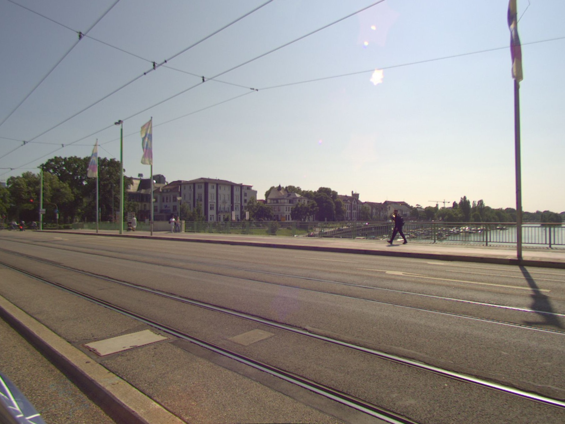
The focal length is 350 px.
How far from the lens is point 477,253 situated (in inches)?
550

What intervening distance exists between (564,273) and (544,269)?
0.96 meters

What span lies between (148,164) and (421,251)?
2335cm

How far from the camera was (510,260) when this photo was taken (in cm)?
1203

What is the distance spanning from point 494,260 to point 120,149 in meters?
32.7

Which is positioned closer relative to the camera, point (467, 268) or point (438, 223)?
point (467, 268)

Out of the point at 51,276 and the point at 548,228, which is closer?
the point at 51,276

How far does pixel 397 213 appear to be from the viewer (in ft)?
60.6

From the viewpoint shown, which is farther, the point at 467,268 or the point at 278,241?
the point at 278,241

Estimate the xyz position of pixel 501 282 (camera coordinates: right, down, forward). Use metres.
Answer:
(5.11, 1.60, 8.21)

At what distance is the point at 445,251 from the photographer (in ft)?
48.6

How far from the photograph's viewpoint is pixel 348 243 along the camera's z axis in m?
19.9

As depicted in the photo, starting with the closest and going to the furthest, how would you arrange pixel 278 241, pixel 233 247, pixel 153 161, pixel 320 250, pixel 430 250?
pixel 430 250 < pixel 320 250 < pixel 233 247 < pixel 278 241 < pixel 153 161

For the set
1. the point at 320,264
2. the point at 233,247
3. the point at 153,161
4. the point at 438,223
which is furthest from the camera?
the point at 153,161

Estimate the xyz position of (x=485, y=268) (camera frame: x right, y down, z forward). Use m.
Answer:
(6.32, 1.71, 10.98)

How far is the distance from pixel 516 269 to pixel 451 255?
2715 mm

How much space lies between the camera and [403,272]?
9918mm

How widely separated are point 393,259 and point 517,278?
217 inches

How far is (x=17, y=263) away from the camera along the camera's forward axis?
37.7 ft

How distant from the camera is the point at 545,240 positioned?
15.5 metres

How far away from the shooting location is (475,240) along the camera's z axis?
1752cm

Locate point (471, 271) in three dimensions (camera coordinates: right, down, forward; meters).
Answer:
(5.56, 1.70, 10.35)

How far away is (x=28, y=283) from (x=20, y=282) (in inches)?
6.2
